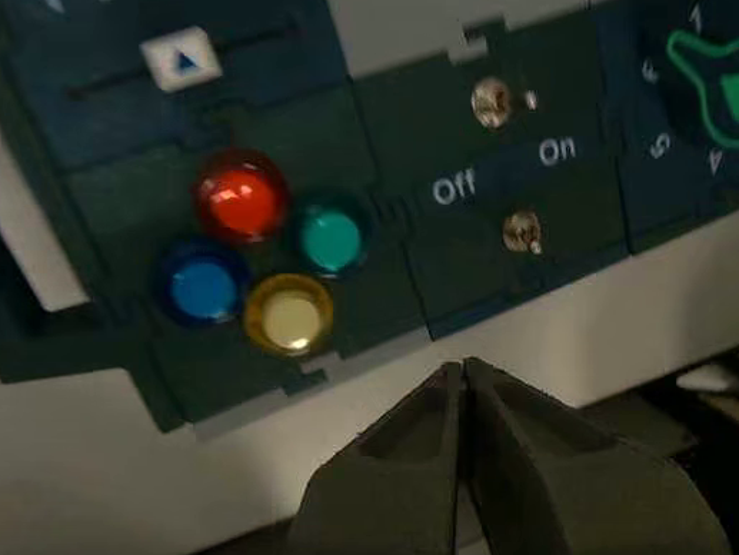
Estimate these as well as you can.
farther target (the point at <406, 289>, the white cap at <186, 59>)	the point at <406, 289>
farther target (the point at <223, 514>, the point at <265, 156>)	the point at <223, 514>
farther target (the point at <115, 25>, the point at <2, 464>)	the point at <2, 464>
farther target (the point at <179, 139>, the point at <197, 447>)	the point at <197, 447>
the point at <115, 25>–the white cap at <186, 59> distance	2.5 centimeters
